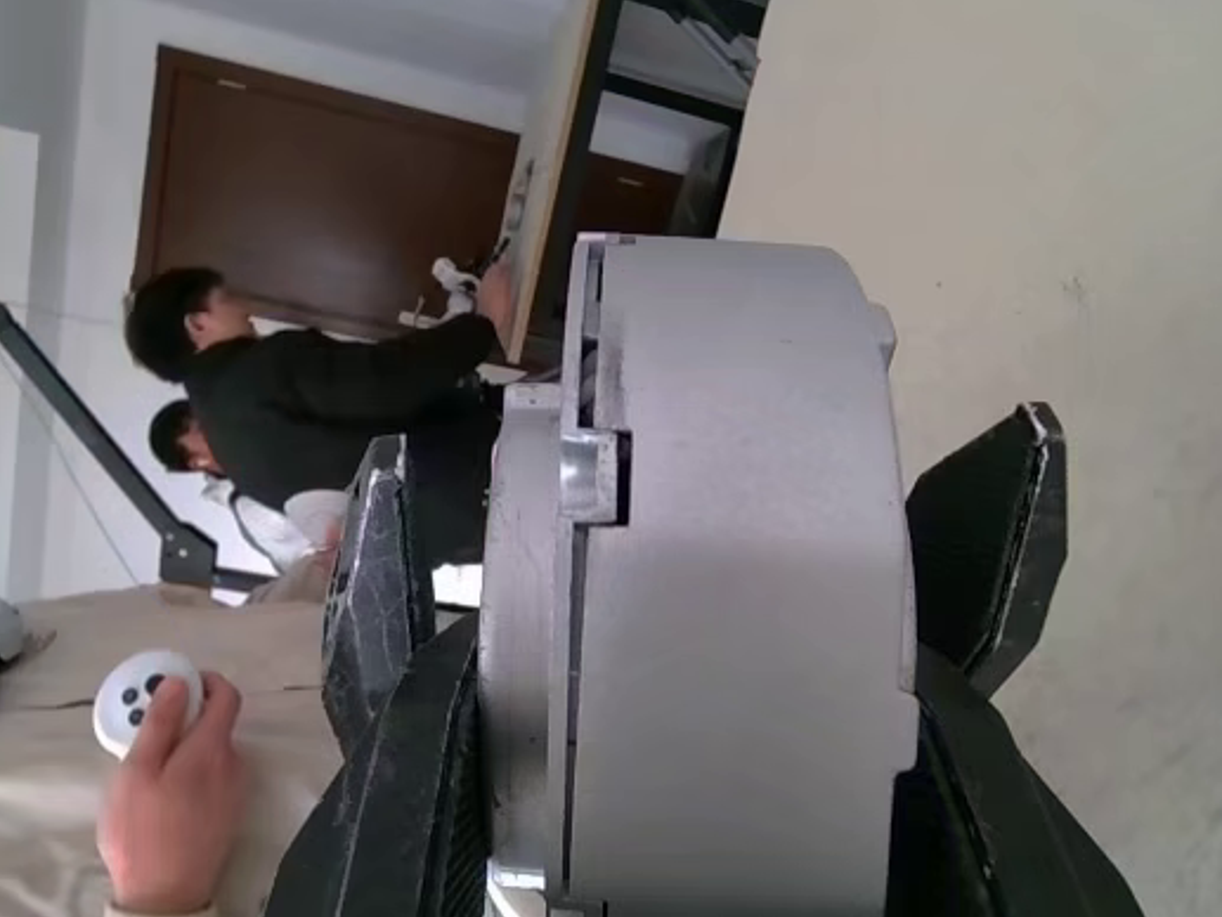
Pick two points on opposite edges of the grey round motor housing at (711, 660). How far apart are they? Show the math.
Actual size ≈ 2.6 cm
Edges: (554, 642), (913, 685)
Size in the image = √((913 - 554)² + (685 - 642)²) = 362 px
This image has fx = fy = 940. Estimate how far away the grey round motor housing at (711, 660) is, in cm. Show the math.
Depth = focal length · actual size / size in the image = 940 · 2.6 / 362 = 6.8 cm
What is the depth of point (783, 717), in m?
0.07
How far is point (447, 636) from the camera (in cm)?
8.5
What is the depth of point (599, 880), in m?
0.07
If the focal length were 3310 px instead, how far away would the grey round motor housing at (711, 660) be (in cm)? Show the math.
Depth = focal length · actual size / size in the image = 3310 · 2.6 / 362 = 23.8 cm
